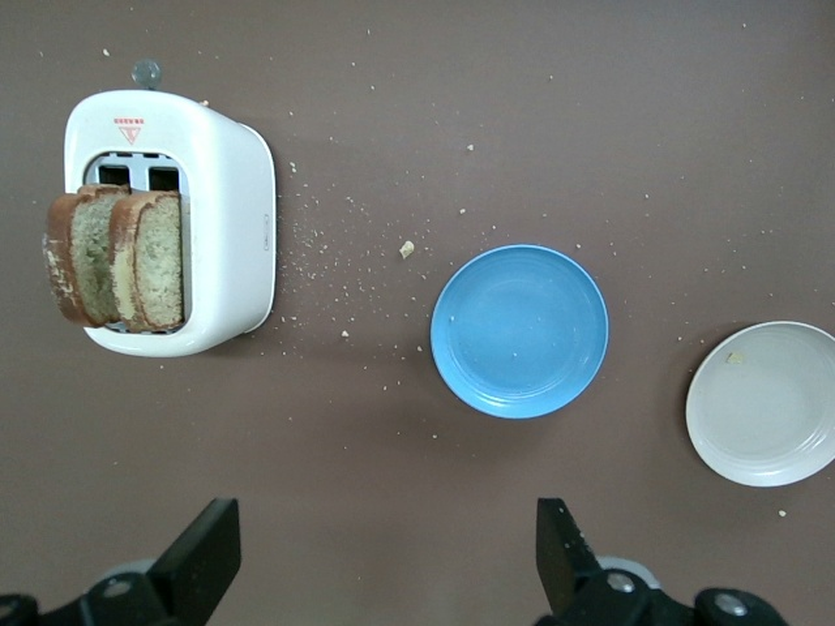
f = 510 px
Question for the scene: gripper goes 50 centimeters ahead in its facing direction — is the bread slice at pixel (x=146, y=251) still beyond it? no
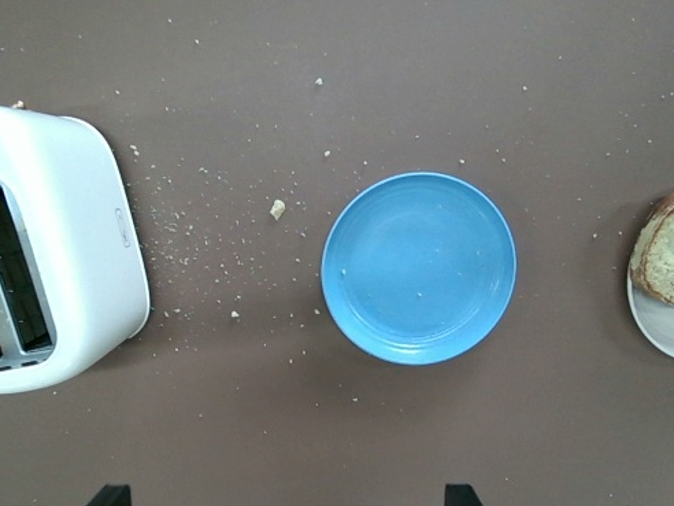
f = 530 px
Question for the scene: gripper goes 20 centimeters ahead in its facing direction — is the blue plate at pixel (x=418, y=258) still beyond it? yes
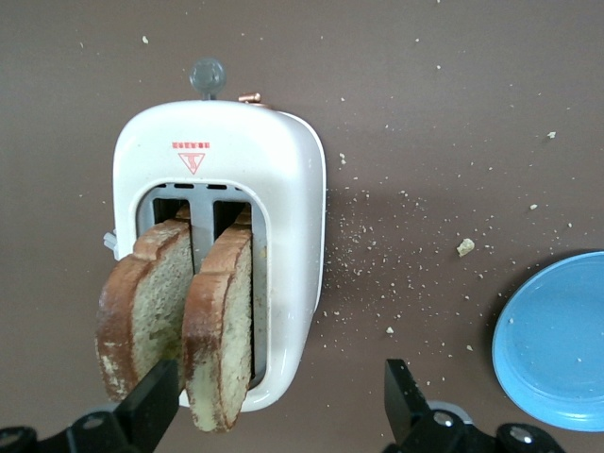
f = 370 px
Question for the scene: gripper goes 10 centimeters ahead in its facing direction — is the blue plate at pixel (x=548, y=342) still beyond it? yes
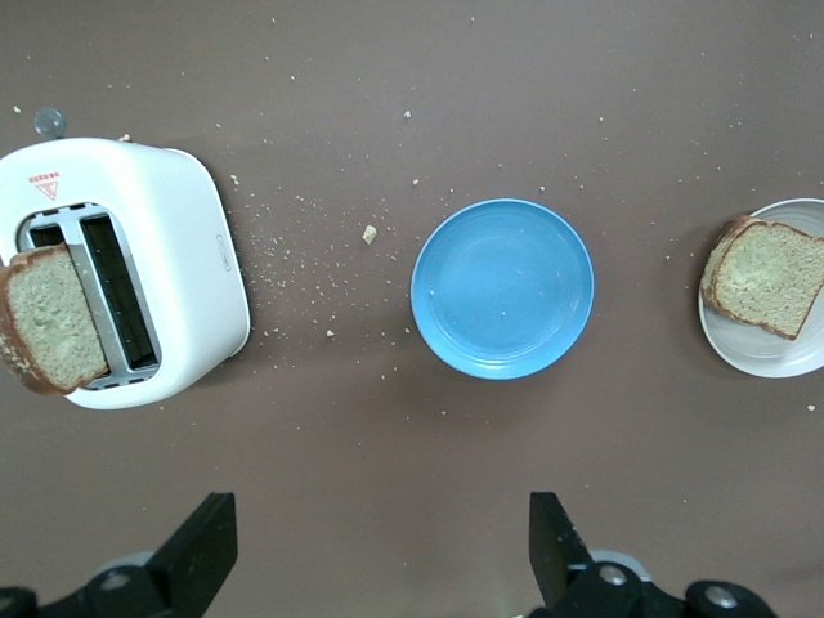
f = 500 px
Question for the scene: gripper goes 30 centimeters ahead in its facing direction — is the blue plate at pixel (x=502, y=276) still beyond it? yes
